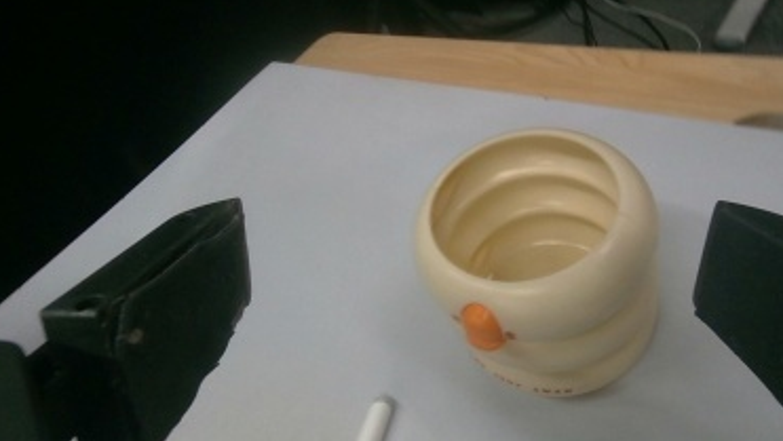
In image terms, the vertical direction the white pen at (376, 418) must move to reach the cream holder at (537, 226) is up.
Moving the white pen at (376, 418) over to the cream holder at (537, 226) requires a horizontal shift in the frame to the right.
